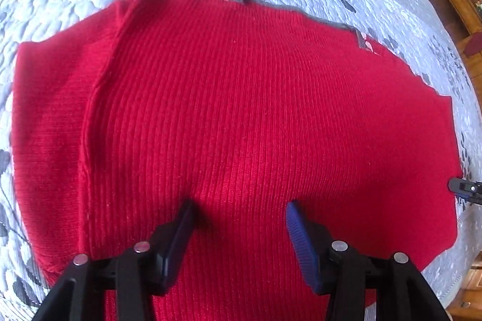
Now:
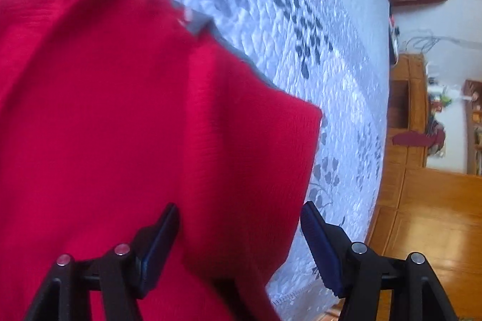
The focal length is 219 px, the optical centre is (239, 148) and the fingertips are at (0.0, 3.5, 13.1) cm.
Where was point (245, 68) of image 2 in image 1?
[298, 15]
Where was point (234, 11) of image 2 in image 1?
out of view
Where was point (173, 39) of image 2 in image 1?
[224, 11]
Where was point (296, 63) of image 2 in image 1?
[337, 3]
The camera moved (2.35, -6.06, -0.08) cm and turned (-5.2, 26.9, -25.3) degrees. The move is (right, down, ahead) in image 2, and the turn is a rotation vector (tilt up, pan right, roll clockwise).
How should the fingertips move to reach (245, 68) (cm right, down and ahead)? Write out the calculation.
Same point in image 1: (298, 15)
Lens distortion: too large to triangulate
Estimated depth ≈ 19.9 cm
Right of the camera ≈ 0.6 cm
Down from the camera ≈ -7.6 cm
Offset = (right, down, depth) − fingertips = (0.6, -7.6, 19.9) − (0.0, 3.5, 13.1) = (0.6, -11.1, 6.8) cm
Between the fingers? no
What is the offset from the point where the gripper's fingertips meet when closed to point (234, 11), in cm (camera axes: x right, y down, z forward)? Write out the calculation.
Same point in image 1: out of view, so can't triangulate
Estimated depth ≈ 19.9 cm
Right of the camera ≈ -0.5 cm
Down from the camera ≈ -14.4 cm
Offset = (right, down, depth) − fingertips = (-0.5, -14.4, 19.9) − (0.0, 3.5, 13.1) = (-0.5, -17.9, 6.8) cm
Between the fingers? no
